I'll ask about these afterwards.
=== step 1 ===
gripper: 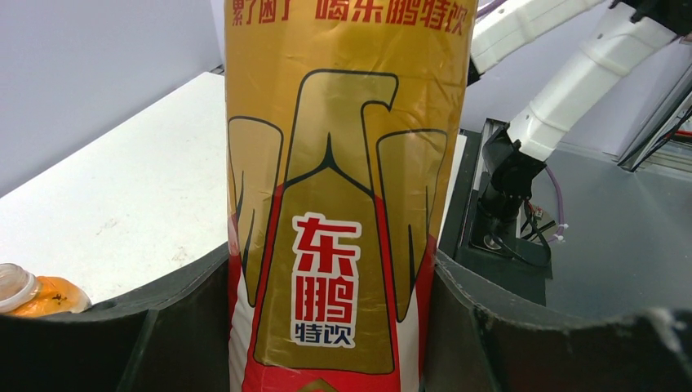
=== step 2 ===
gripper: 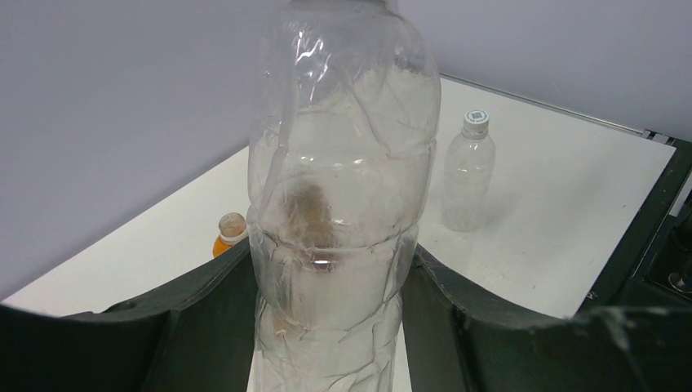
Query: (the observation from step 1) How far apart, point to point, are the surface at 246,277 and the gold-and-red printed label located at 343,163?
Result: 4.0cm
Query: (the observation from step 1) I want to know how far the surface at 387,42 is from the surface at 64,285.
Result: 33.0cm
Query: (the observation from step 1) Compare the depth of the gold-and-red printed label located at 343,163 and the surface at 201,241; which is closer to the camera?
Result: the gold-and-red printed label located at 343,163
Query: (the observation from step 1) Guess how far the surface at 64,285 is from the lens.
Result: 28.1cm
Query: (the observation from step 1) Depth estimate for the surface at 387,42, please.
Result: 7.1cm
